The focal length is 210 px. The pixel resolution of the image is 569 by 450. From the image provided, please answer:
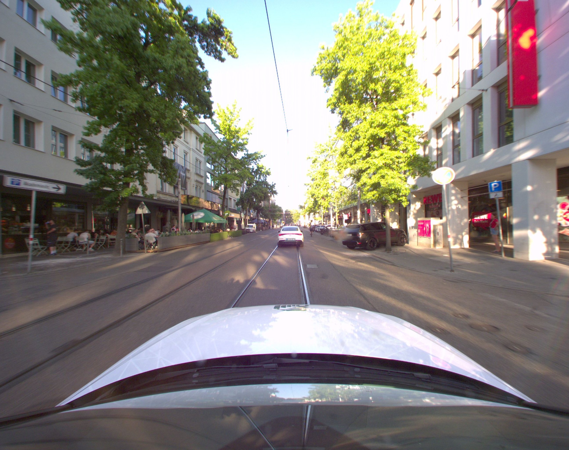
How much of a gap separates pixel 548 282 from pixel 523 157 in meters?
5.30

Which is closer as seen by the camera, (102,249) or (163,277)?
(163,277)

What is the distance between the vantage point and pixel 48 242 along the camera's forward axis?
11.5 metres

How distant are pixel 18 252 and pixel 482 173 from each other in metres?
23.5

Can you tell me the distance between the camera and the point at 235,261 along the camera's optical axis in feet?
30.1

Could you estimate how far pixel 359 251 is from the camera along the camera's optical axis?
13.1 metres

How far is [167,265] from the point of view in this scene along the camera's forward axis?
337 inches

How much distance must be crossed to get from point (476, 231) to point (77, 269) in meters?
22.2

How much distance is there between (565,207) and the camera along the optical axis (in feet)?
32.4

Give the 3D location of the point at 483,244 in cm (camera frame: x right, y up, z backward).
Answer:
(1195, -126, -1305)

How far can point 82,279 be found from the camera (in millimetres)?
6301

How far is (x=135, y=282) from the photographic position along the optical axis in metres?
6.03

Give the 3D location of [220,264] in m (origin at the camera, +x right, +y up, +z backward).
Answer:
(-2.81, -1.64, -8.82)

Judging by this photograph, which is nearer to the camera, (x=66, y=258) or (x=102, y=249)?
(x=66, y=258)

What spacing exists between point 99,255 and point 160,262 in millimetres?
5261

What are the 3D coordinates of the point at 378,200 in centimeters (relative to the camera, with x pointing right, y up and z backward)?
(581, 151, -1379)

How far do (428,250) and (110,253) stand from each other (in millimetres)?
18068

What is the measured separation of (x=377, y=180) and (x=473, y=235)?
9387 mm

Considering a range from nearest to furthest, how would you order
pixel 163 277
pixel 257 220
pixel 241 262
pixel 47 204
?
pixel 163 277 < pixel 241 262 < pixel 47 204 < pixel 257 220

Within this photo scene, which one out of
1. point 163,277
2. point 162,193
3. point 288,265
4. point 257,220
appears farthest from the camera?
point 257,220

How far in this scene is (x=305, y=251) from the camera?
12103 mm

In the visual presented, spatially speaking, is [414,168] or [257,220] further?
[257,220]

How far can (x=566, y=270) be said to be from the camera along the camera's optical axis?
6.53 m
